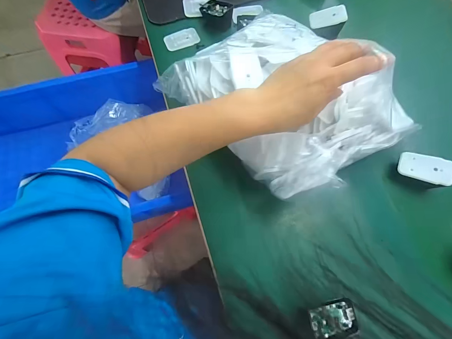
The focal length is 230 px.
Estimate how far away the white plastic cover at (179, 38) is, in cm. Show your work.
Edge pixels: (165, 45), (198, 34)
Real size ≈ 7.1 cm
Size in pixels = √((198 − 165)² + (45 − 34)²) = 35 px
Distance = focal length × real size / size in pixels = 230 × 7.1 / 35 = 46.7 cm
